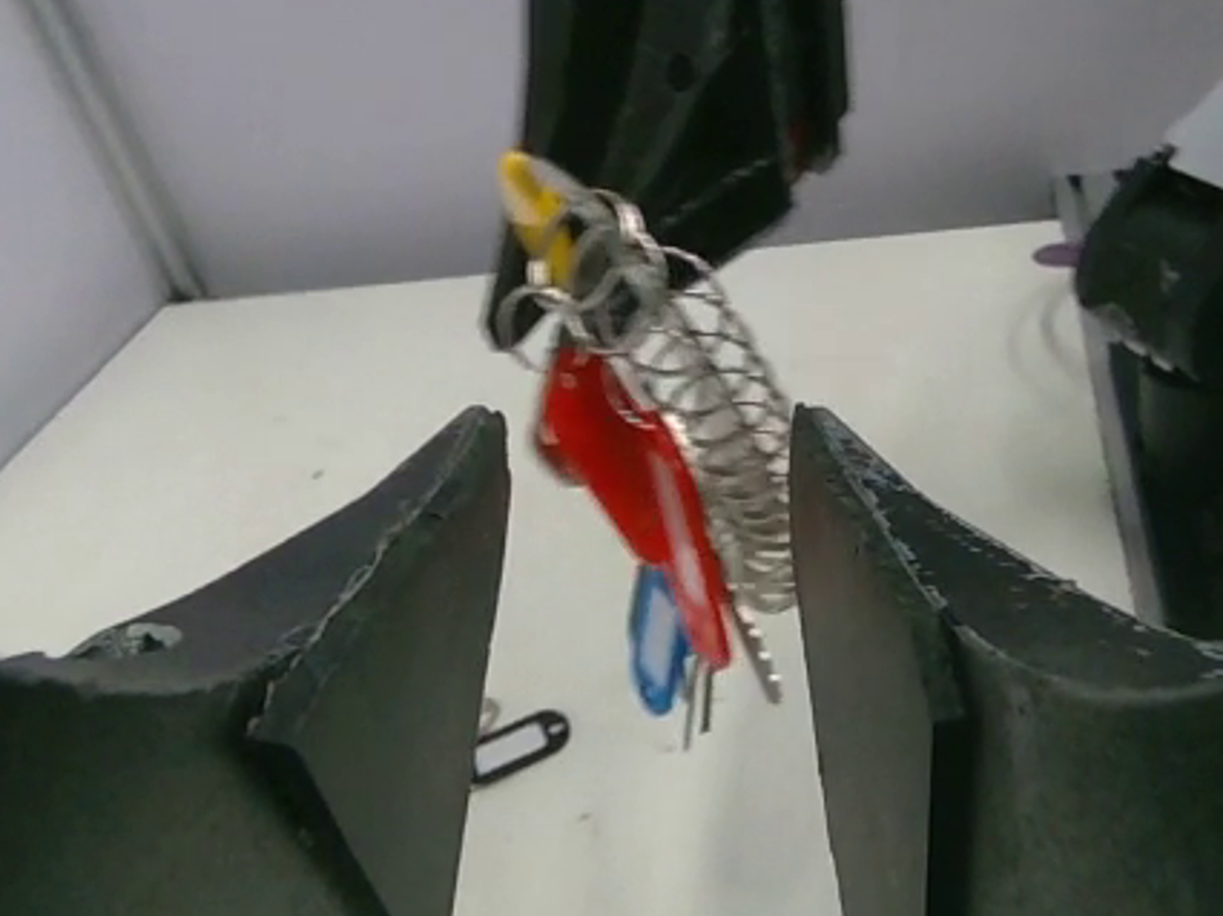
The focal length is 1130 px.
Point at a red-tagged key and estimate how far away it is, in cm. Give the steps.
Location: (604, 440)
Opposite edges: (550, 369), (728, 598)
Apparent span = sqrt((728 - 550)^2 + (598 - 369)^2) = 290 px
Actual span: about 5.4 cm
Depth = focal length * actual span / apparent span = 1130 * 5.4 / 290 = 21.0 cm
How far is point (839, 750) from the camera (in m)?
0.107
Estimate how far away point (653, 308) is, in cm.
19.0
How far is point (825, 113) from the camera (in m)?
0.291
